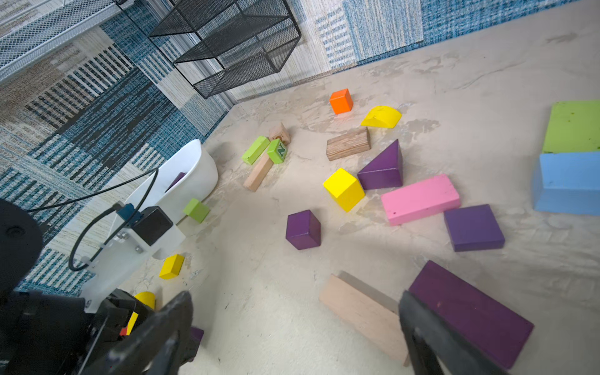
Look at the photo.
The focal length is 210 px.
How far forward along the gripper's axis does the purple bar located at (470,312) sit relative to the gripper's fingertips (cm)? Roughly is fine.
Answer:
approximately 3 centimeters
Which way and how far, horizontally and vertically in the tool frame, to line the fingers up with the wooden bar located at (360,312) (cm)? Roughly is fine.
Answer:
5 centimeters to the right; 7 centimeters down
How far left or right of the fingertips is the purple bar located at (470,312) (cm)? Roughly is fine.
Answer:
11 centimeters to the right
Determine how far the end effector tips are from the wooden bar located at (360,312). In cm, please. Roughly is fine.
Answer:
approximately 10 centimeters
